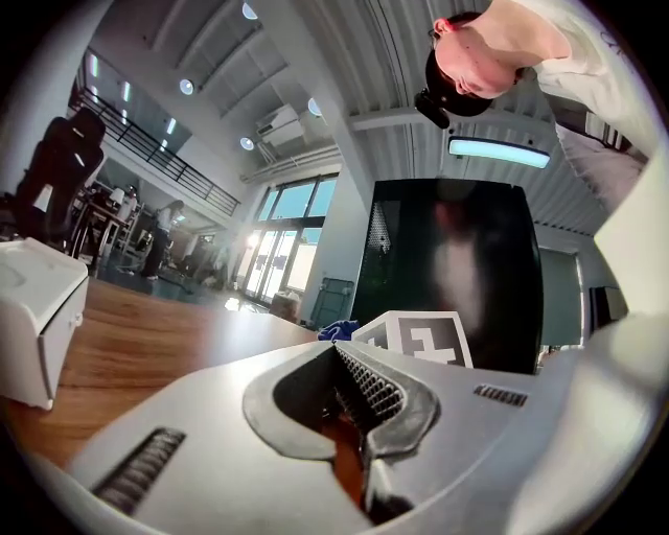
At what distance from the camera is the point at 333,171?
15.818ft

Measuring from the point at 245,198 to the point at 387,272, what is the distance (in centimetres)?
787.9

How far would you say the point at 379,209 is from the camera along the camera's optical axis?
0.357 meters

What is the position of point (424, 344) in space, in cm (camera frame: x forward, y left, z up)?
(11.5, -7.7, -6.7)

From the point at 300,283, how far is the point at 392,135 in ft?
11.704

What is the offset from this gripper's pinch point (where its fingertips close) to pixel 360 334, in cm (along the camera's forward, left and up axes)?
(5.4, -2.1, -2.4)

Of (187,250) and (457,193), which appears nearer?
(457,193)

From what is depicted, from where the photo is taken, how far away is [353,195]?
12.124ft

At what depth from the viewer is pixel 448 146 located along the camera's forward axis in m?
1.190

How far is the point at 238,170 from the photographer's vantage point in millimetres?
5539

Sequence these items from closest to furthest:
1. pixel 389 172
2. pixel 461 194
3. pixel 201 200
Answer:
pixel 461 194 → pixel 389 172 → pixel 201 200

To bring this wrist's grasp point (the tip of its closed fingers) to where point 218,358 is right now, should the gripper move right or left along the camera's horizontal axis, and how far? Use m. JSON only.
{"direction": "left", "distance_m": 0.248}

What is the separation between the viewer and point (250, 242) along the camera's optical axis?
5527mm

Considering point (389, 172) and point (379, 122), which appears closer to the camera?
point (379, 122)

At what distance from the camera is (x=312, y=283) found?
340.8cm

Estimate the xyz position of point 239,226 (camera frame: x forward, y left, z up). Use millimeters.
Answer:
(5820, 3829, 1582)

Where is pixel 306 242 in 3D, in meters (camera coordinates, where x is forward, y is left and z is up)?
(4.367, 0.760, 0.618)

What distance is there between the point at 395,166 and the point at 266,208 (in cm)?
532.6

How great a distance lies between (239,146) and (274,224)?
154.78 inches

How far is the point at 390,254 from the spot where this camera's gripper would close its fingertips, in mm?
245

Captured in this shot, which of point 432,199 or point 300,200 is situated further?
point 300,200

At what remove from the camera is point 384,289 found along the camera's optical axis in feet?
0.991

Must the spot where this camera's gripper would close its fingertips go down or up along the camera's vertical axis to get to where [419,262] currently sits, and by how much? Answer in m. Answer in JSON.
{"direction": "up", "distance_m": 0.058}

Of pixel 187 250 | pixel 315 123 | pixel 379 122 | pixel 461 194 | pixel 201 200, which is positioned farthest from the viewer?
pixel 187 250

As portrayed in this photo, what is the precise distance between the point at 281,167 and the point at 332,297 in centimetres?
524.8

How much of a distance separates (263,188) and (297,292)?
16.732ft

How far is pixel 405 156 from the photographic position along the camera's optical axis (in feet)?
6.006
